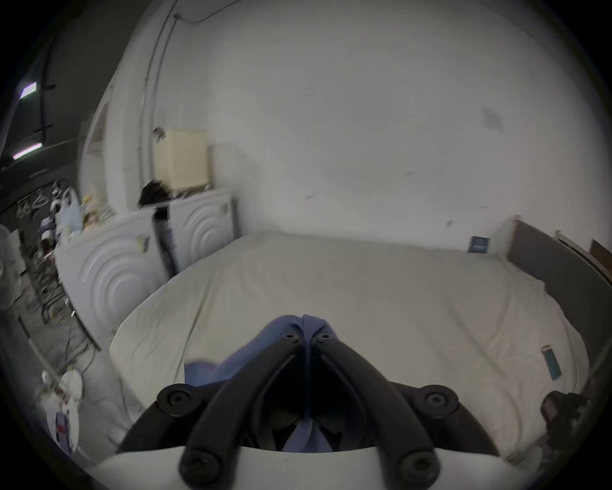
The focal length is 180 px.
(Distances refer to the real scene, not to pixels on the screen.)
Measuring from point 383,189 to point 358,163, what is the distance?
0.235 meters

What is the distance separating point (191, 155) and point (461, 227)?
1989mm

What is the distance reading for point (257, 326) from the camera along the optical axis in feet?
1.658

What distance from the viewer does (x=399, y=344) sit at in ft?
1.382

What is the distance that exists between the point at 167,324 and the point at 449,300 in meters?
1.043

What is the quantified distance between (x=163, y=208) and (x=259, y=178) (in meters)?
0.729

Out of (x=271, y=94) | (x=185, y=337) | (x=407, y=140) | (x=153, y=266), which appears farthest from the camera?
(x=271, y=94)

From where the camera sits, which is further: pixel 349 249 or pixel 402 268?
pixel 349 249

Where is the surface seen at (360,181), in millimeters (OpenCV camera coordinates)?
(345, -408, 1081)

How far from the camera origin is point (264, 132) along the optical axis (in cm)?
114.7

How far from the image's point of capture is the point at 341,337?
464mm

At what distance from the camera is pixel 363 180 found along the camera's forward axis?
107.1 centimetres

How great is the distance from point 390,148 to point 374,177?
8.58 inches

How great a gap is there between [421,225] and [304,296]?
0.919 m

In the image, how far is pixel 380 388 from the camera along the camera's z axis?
48 millimetres

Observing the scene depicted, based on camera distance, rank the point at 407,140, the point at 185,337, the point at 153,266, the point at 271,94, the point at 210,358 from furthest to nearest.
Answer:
the point at 271,94, the point at 407,140, the point at 153,266, the point at 185,337, the point at 210,358

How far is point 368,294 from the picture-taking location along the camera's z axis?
0.638 metres

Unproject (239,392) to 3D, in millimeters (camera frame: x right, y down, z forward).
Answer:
(-23, 51, 47)

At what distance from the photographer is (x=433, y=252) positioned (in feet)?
3.189

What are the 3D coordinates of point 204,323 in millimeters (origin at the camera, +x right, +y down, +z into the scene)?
(-330, 253, 492)

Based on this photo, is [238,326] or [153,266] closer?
[238,326]

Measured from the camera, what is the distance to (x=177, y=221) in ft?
2.761

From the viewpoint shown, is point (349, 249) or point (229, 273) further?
point (349, 249)
